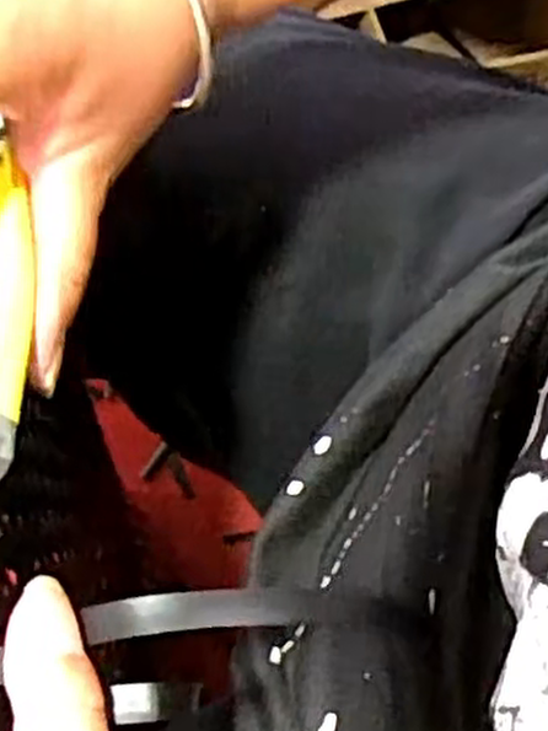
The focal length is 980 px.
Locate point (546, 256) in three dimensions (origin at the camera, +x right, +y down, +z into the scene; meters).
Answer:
(0.103, -0.040, 0.386)

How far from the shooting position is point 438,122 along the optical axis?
0.424m

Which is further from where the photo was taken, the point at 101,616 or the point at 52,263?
the point at 52,263

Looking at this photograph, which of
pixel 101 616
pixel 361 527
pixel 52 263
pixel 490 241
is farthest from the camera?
pixel 490 241

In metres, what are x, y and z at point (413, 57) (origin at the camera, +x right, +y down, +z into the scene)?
(0.059, -0.129, 0.441)

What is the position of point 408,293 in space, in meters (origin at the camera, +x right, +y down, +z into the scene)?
(0.053, -0.028, 0.401)

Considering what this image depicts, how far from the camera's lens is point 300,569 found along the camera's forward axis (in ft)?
1.202

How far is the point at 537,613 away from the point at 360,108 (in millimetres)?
271

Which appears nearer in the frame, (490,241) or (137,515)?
(490,241)

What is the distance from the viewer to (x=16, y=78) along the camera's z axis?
0.224 meters

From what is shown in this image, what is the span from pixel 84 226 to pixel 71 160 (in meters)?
0.017

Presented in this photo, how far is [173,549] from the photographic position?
892 mm

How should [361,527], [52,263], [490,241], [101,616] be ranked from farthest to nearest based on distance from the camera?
[490,241], [361,527], [52,263], [101,616]

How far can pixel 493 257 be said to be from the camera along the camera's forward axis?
39.2 cm

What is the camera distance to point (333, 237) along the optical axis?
1.353 feet

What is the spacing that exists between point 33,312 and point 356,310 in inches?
7.38

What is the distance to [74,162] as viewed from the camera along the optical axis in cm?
25.6

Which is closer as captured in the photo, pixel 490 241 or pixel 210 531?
pixel 490 241

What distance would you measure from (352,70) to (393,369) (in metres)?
0.129

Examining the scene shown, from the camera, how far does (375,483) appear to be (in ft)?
1.223

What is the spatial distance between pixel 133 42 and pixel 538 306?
0.149 meters

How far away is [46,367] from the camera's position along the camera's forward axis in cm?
25.5

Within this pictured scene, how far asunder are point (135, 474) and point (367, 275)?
20.95 inches
